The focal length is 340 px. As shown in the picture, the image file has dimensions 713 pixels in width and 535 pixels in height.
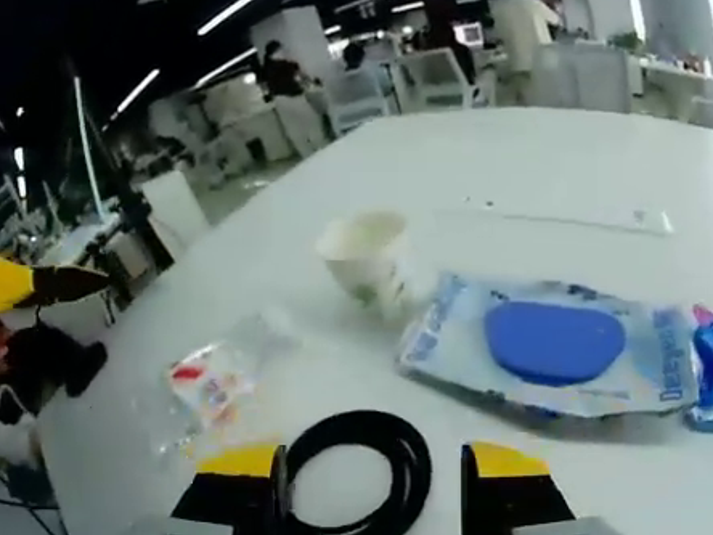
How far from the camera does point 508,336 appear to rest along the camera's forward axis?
0.728 ft

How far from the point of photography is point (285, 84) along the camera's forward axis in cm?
311.8

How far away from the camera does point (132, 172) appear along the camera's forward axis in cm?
405.9

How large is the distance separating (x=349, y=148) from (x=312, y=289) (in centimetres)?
54.6

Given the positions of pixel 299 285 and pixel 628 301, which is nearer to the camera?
pixel 628 301

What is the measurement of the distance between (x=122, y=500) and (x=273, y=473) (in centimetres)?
27.0

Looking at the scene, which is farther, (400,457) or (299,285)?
(299,285)

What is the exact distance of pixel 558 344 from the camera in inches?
7.77

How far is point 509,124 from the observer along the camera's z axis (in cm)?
66.4

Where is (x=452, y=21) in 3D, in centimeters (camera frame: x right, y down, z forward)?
(84.3, -227.5, 242.1)

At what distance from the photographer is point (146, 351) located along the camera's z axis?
374mm

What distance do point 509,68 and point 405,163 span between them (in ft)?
7.627

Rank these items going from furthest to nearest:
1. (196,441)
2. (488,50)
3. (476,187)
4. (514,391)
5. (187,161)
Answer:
(187,161) > (488,50) > (476,187) > (196,441) > (514,391)

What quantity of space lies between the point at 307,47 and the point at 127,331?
5.631 metres

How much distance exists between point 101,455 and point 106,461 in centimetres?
1.6

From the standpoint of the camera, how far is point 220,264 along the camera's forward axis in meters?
0.500

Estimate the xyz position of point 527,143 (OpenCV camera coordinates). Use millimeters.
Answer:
(314, -236, 545)

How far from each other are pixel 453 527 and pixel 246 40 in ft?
19.333

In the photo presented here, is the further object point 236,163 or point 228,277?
point 236,163

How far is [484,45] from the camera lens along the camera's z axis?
2506mm

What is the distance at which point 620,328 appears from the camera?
185 millimetres

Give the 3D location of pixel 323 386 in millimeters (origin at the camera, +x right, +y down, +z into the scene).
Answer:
(-26, 93, 256)

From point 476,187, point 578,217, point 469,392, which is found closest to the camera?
point 469,392
